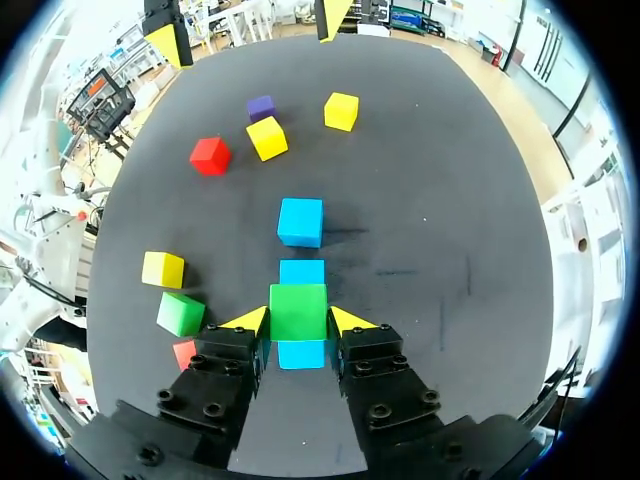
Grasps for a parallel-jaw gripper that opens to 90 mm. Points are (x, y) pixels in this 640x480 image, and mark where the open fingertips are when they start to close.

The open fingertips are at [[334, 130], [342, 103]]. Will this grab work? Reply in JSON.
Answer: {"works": true}

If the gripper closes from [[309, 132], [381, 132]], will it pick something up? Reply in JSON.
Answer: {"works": false, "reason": "slips"}

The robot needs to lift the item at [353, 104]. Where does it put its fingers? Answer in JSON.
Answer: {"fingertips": [[320, 112], [364, 121]]}

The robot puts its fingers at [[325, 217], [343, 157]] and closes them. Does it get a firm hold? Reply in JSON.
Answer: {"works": false, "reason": "finger_hits_object"}

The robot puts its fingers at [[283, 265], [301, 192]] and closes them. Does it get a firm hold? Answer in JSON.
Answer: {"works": true}

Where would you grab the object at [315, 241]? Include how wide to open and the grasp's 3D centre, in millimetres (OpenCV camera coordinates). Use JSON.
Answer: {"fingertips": [[273, 228], [336, 229]], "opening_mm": 52, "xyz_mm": [-2, -3, 174]}

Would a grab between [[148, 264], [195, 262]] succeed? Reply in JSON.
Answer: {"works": true}

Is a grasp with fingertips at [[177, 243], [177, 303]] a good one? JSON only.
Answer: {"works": false, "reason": "blocked"}

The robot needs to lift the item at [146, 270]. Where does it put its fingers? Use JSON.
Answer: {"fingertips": [[163, 305], [168, 241]]}

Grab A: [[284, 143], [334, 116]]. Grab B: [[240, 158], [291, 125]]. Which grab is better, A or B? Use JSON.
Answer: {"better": "B", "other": "finger_hits_object"}

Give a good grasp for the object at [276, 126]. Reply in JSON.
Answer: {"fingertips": [[246, 154], [291, 133]]}

